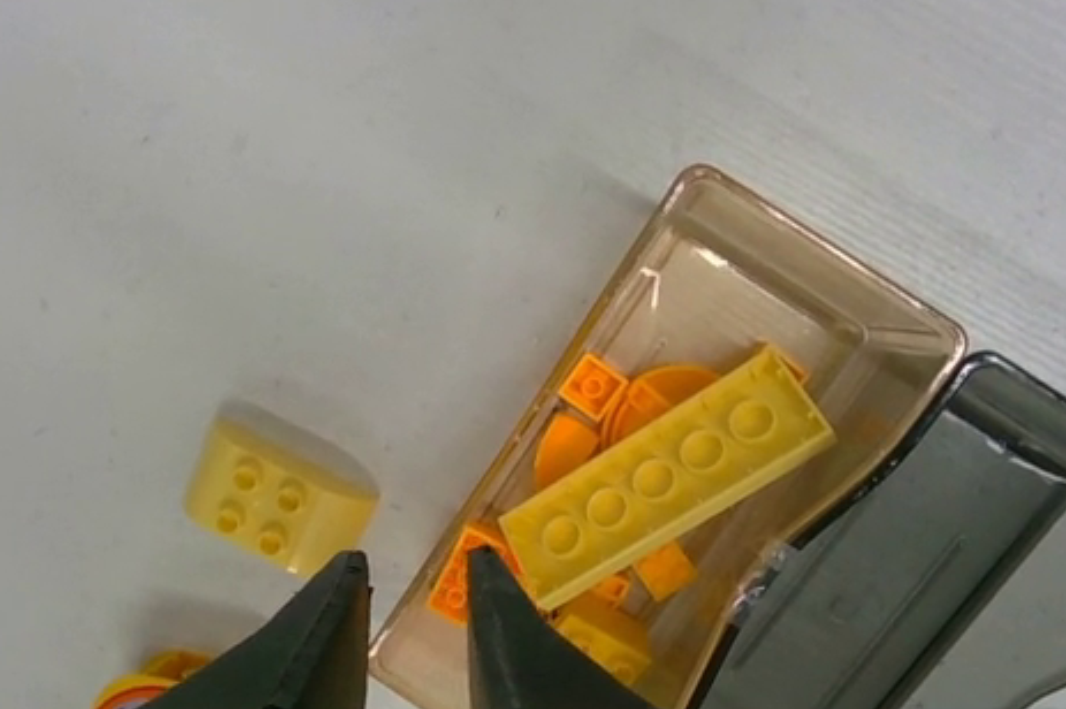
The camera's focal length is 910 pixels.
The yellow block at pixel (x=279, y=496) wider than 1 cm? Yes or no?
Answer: Yes
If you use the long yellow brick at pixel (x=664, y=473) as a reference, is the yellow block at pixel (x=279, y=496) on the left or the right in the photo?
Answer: Left
